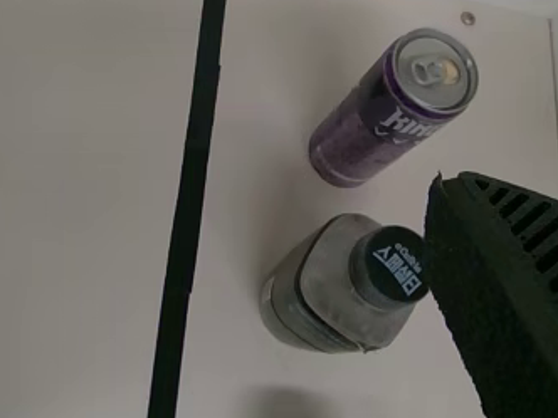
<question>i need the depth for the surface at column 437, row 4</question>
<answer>23.0 inches</answer>
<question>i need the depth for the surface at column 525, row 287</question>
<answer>3.4 inches</answer>
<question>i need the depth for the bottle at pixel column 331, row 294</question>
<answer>13.9 inches</answer>
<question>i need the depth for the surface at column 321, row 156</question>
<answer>19.3 inches</answer>
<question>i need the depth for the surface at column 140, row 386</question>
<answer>17.2 inches</answer>
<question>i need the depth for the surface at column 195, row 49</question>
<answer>20.0 inches</answer>
